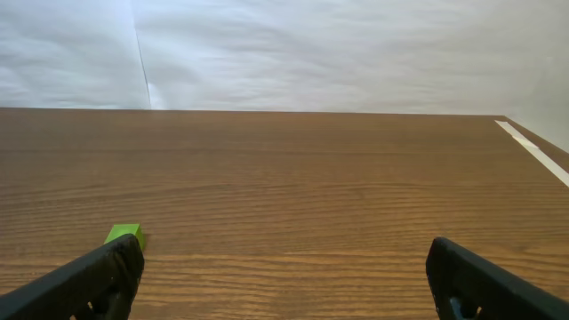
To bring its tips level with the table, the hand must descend 17.0 cm.
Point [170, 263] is 0.0 cm above the table.
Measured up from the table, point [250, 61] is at 10.4 cm.
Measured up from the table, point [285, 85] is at 5.6 cm.
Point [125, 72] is 7.7 cm above the table.
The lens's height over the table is 25.0 cm.
